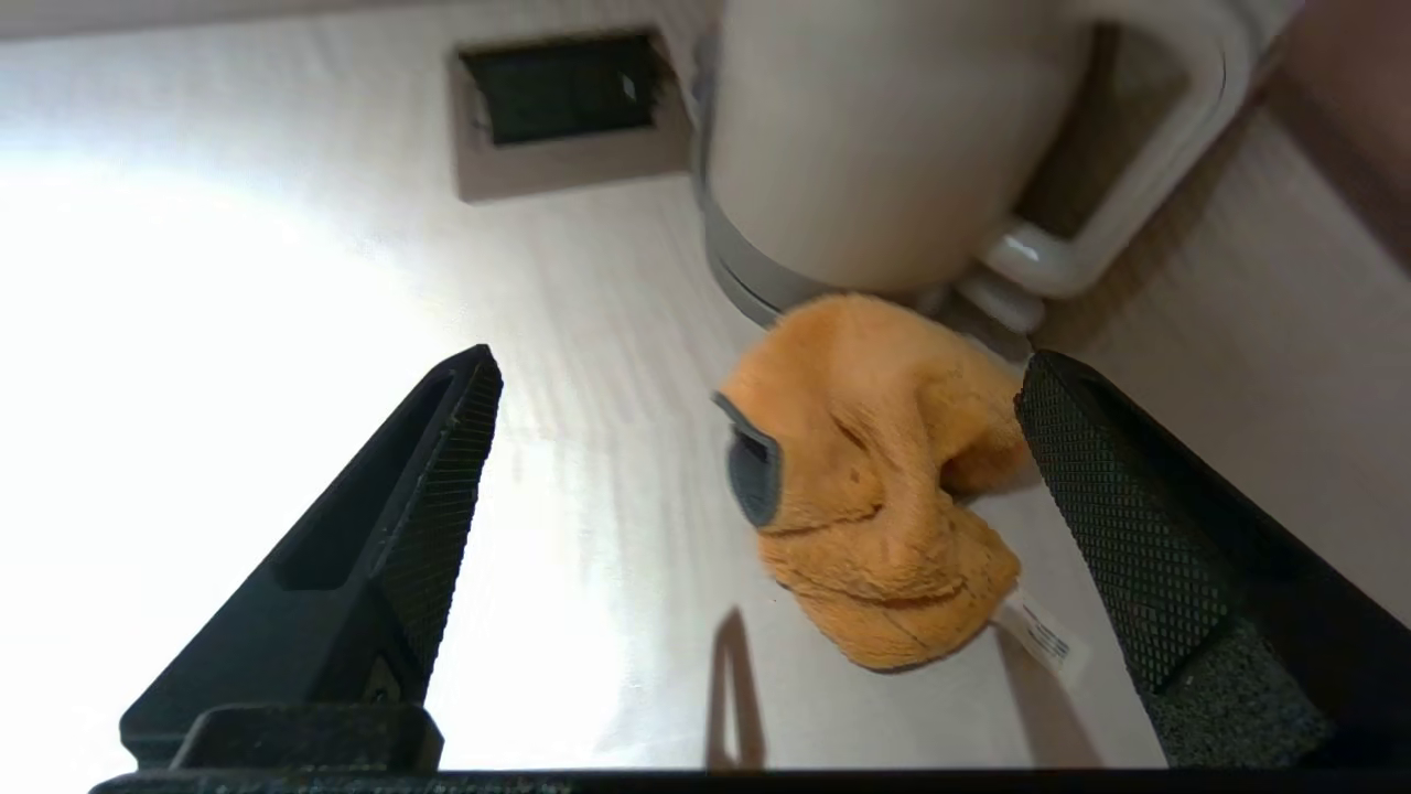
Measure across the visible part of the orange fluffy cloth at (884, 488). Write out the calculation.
Actual size ≈ 14.6 cm
Edge pixels: (850, 296), (915, 663)
Size in pixels = sqrt((915 - 850)^2 + (663 - 296)^2) = 373 px
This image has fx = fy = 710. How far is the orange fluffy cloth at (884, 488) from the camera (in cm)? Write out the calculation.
Depth = focal length * actual size / size in pixels = 710 * 14.6 / 373 = 27.8 cm
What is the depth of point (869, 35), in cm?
22.3
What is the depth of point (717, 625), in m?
0.287
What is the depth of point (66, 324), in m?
0.336
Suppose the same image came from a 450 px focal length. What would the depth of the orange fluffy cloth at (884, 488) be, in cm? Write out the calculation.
Depth = focal length * actual size / size in pixels = 450 * 14.6 / 373 = 17.6 cm
